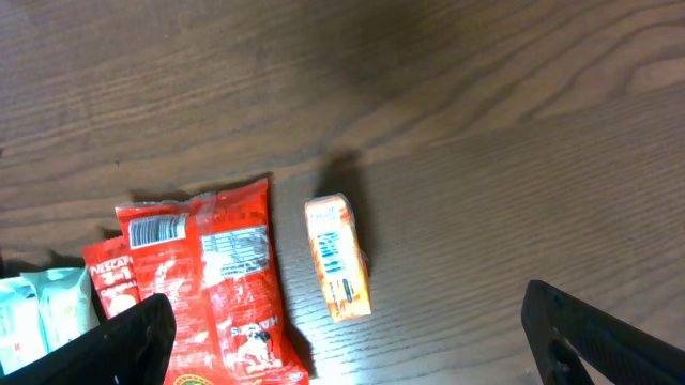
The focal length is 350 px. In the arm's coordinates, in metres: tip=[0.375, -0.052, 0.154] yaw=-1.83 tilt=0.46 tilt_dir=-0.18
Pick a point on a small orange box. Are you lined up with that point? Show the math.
Small orange box: at (336, 252)
Spot straight below the gripper: (347, 255)
Gap right in the image ≈ -0.007 m
Gap up in the image ≈ 0.001 m
Image right, in the arm's axes = (cos(yaw), sin(yaw)) = (cos(-1.83), sin(-1.83)) = (-0.256, -0.967)
Image up, in the arm's axes = (-sin(yaw), cos(yaw)) = (0.967, -0.256)
Move = gap right × image right + gap up × image up = -0.007 × (-0.256, -0.967) + 0.001 × (0.967, -0.256) = (0.003, 0.007) m
New position = tip + move = (0.375, -0.052) + (0.003, 0.007) = (0.378, -0.045) m
Distance to move = √(0.003² + 0.007²) = 0.008 m
Lined up (within 0.02 m)? 0.008 < 0.02, so yes
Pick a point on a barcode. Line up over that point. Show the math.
Barcode: at (153, 230)
Spot straight below the gripper: (347, 255)
Gap right in the image ≈ -0.133 m
Gap up in the image ≈ 0.011 m
Image right, in the arm's axes = (cos(yaw), sin(yaw)) = (cos(-1.83), sin(-1.83)) = (-0.256, -0.967)
Image up, in the arm's axes = (-sin(yaw), cos(yaw)) = (0.967, -0.256)
Move = gap right × image right + gap up × image up = -0.133 × (-0.256, -0.967) + 0.011 × (0.967, -0.256) = (0.045, 0.126) m
New position = tip + move = (0.375, -0.052) + (0.045, 0.126) = (0.420, 0.074) m
Distance to move = √(0.045² + 0.126²) = 0.134 m
Lined up before the move (within 0.02 m)? 0.134 ≥ 0.02, so no
